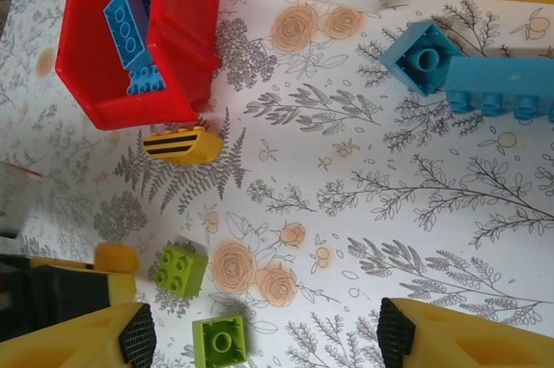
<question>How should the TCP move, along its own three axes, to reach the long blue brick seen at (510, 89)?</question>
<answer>12.6 centimetres to the right, 3.1 centimetres up, 12.0 centimetres forward</answer>
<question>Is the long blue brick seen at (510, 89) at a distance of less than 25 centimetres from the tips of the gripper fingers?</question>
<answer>Yes</answer>
